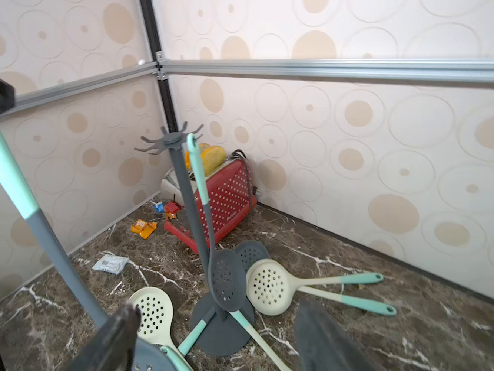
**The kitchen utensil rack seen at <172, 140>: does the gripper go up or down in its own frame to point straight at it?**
Move the gripper down.

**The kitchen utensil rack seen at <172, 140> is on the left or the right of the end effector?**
My answer: left.

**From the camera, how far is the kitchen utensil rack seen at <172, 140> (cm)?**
Approximately 34.0 cm.

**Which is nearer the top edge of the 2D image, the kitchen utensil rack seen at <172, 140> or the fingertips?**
The kitchen utensil rack seen at <172, 140> is nearer the top of the 2D image than the fingertips.

